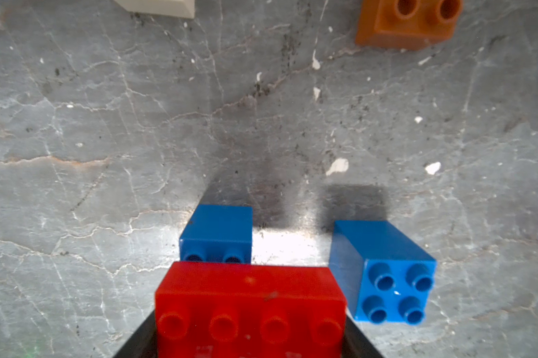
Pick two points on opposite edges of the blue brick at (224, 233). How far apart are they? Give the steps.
True span ≈ 3.1 cm
Edge pixels: (182, 232), (252, 235)
Apparent span = √((252 − 182)² + (235 − 232)²) = 70 px
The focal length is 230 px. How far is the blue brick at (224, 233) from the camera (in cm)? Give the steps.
Depth = focal length × true span ÷ apparent span = 230 × 3.1 ÷ 70 = 10.2 cm
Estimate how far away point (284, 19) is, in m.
0.11
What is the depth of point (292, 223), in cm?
13.6
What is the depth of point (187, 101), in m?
0.12
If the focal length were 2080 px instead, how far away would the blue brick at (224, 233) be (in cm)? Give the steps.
Depth = focal length × true span ÷ apparent span = 2080 × 3.1 ÷ 70 = 92.1 cm
